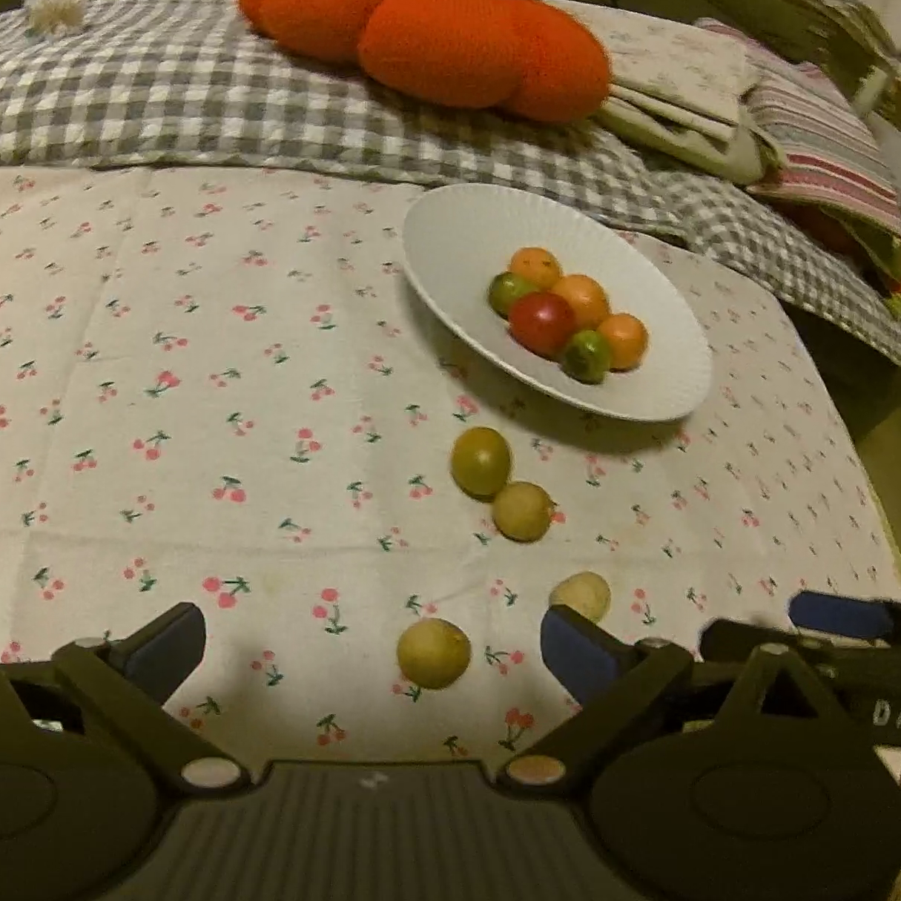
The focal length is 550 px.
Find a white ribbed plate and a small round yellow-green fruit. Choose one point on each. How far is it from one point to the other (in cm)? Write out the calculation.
White ribbed plate: at (460, 237), depth ≈ 32.6 cm
Small round yellow-green fruit: at (431, 649), depth ≈ 19.0 cm
Offset in the image plane ≈ 21.8 cm
Depth offset = 32.6 − 19.0 = 13.6 cm
Distance = √(offset in the image plane² + depth offset²) = √(21.8² + 13.6²) = 25.7 cm
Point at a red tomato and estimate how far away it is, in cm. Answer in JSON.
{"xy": [543, 321], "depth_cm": 28.4}
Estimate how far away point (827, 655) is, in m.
0.122
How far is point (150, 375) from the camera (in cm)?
25.1
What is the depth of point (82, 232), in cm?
29.5
